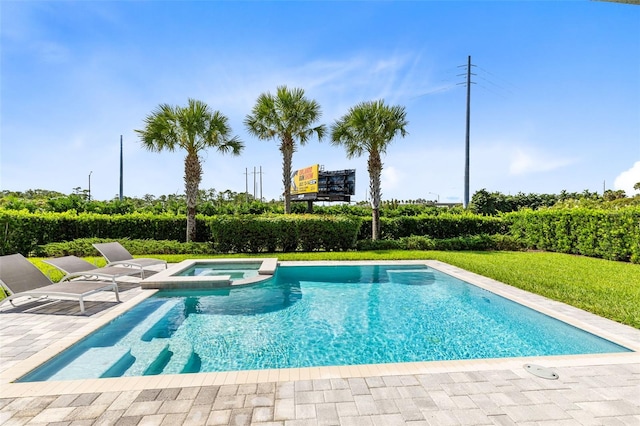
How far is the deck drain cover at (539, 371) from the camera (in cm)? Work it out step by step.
Opposite edges: (523, 367), (559, 376)
Actual span ≈ 40.8 cm
Span in the image = √((559 - 523)² + (376 - 367)²) = 37 px
Focal length ≈ 330 px
Depth = focal length · actual span / span in the image = 330 · 40.8 / 37 = 363.9 cm
